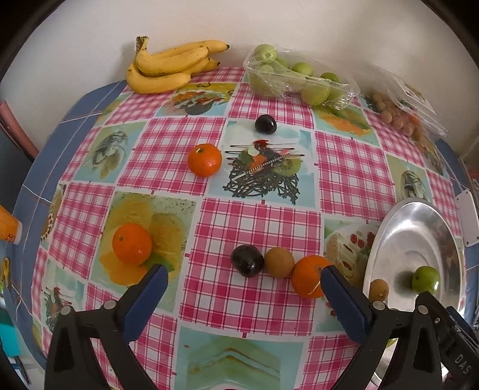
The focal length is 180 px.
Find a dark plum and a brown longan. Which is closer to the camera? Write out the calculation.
Dark plum: at (265, 123), depth ≈ 20.7 cm
Brown longan: at (279, 262), depth ≈ 14.3 cm
Depths: 14.3 < 20.7
Closer to the camera: brown longan
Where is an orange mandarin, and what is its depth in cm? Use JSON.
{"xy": [310, 276], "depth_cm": 12.9}
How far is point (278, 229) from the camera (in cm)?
17.6
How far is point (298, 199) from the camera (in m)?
0.188
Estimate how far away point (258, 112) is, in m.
0.241
